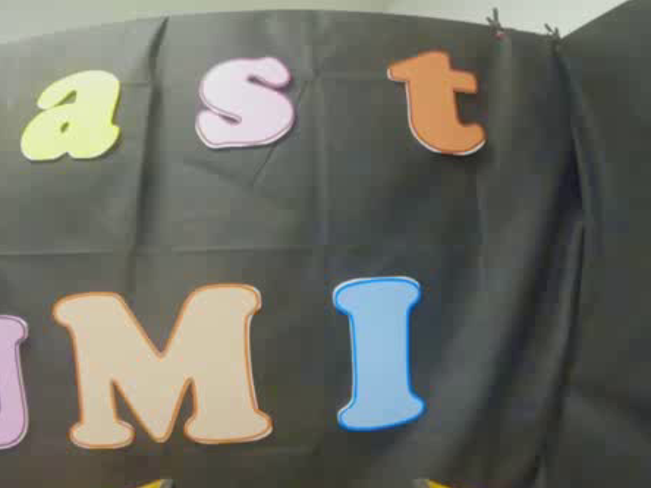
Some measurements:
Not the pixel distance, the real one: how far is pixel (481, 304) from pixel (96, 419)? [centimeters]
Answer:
78.0
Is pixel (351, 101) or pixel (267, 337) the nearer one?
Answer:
pixel (267, 337)
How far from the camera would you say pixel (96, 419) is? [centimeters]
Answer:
71.1
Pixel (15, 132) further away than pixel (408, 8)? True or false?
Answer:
False
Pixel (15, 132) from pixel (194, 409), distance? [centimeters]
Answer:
76.2
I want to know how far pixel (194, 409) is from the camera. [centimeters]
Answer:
75.9
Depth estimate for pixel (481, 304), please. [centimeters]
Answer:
90.5
